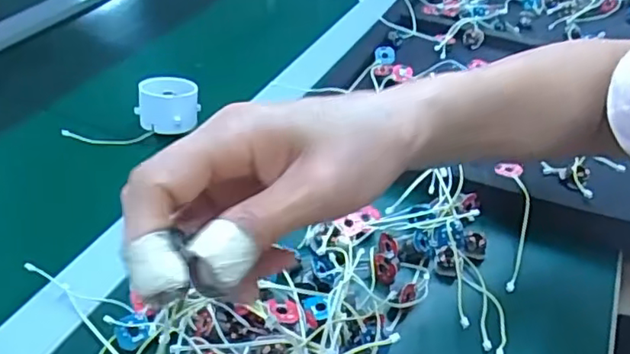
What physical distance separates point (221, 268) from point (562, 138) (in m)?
0.223

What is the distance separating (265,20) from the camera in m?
1.487

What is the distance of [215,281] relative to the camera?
7.91 inches

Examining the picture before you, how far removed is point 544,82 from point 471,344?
6.45 inches

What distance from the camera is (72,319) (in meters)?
0.363

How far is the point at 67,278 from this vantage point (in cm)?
37.7

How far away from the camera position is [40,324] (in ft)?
1.183

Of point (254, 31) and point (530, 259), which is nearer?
point (530, 259)

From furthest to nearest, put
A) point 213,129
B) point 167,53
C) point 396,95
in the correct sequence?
point 167,53
point 396,95
point 213,129

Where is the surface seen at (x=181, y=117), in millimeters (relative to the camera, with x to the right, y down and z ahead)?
(-115, -51, 513)

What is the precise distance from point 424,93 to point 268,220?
9.1 cm

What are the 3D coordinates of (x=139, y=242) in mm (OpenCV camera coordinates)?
(-56, 21, 190)

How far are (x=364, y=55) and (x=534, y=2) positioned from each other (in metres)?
0.276

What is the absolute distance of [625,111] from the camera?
1.014 feet

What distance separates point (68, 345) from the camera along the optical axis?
1.146ft

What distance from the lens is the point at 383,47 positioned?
24.10 inches

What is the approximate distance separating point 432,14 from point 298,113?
52.3cm

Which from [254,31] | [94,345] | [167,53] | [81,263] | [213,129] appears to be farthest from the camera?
[254,31]

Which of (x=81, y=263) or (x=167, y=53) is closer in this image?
(x=81, y=263)

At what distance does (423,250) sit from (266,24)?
1.188m

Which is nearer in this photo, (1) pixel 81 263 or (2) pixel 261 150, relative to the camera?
(2) pixel 261 150

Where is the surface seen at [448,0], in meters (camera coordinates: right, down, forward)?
(0.165, -0.218, 0.734)

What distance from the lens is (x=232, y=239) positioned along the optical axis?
205 millimetres
